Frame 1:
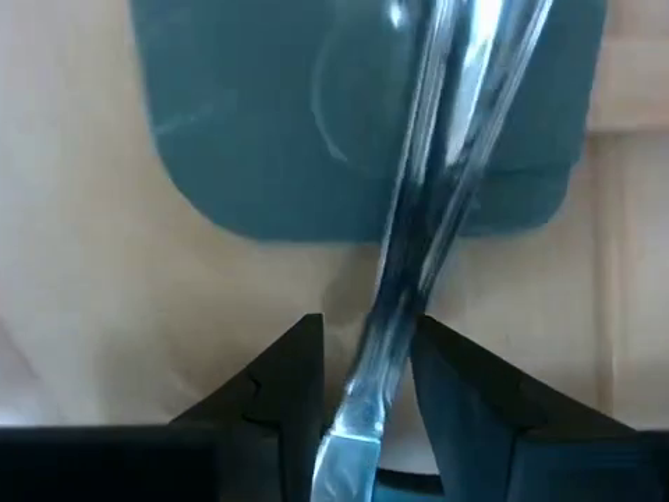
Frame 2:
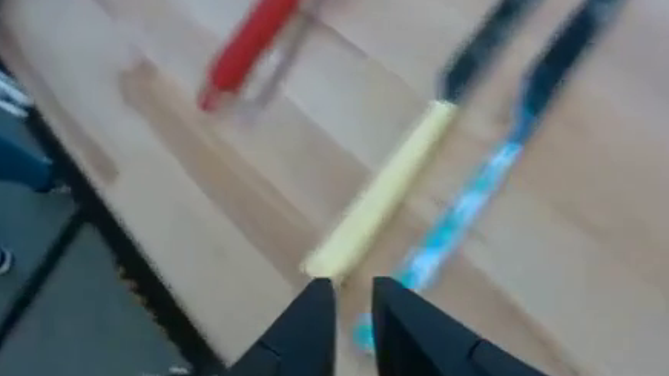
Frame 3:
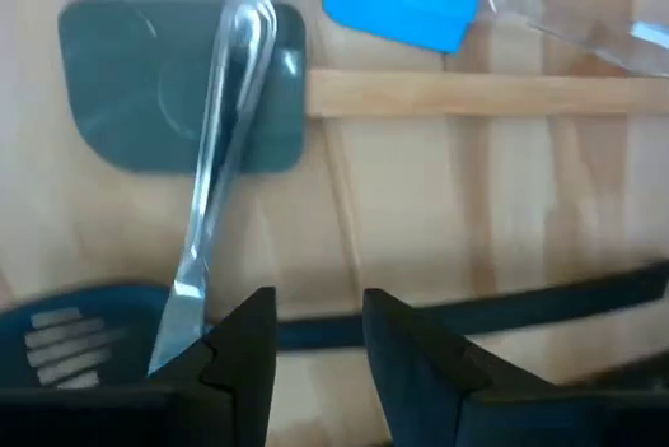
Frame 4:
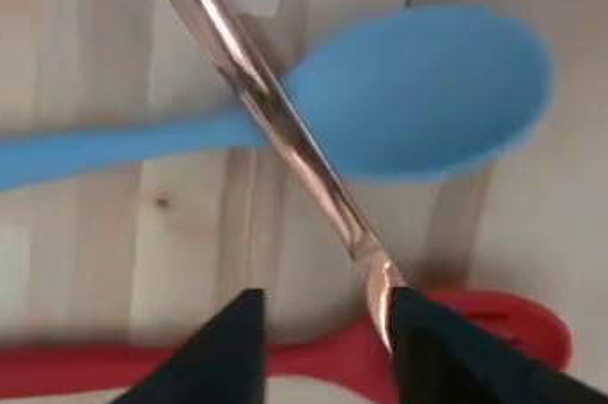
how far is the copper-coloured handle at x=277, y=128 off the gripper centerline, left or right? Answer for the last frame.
0.013 meters to the left
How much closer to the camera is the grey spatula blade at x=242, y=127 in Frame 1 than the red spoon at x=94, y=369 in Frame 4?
0.147 meters
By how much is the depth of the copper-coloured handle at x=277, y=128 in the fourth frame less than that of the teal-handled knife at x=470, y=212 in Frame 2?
0.039 meters
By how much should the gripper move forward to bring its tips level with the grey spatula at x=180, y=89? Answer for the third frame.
Approximately 0.064 meters
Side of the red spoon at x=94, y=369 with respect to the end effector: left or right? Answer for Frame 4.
Left
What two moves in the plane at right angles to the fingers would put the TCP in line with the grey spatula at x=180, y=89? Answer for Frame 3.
0.049 meters to the left, then 0.053 meters up
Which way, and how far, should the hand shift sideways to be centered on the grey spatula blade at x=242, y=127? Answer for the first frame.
0.027 meters to the left
